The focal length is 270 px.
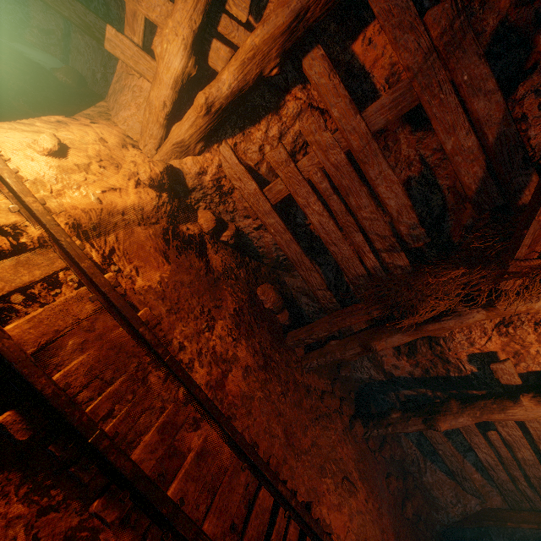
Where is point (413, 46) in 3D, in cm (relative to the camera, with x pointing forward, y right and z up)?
(232, 123, 193)

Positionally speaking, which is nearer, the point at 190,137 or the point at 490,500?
the point at 190,137

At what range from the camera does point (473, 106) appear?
2385 millimetres

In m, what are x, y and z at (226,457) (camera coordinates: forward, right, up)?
(2.45, -0.40, -1.70)

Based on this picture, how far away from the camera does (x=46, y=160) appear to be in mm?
2393

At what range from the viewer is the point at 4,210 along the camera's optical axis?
197 centimetres

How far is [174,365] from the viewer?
234cm

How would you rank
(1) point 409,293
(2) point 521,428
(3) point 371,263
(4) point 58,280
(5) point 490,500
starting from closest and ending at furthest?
(4) point 58,280, (1) point 409,293, (3) point 371,263, (2) point 521,428, (5) point 490,500

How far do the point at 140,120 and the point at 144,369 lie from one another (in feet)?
9.62

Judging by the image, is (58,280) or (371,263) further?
(371,263)

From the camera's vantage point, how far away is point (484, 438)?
4.61 metres

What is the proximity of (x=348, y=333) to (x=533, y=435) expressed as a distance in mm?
2813

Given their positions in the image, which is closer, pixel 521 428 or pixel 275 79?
pixel 275 79

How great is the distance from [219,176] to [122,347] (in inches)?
88.5

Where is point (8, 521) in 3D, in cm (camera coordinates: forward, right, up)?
(142, -137, -132)

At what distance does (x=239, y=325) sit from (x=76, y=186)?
216 cm

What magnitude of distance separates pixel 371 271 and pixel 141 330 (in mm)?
2653

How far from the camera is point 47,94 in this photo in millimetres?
3357

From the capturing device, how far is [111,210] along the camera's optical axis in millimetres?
2617

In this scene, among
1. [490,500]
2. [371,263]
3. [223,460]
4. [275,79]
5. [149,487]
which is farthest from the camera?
[490,500]

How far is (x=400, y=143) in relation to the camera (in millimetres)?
2943

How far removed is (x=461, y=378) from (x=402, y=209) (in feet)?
9.68

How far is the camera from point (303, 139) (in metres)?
3.20
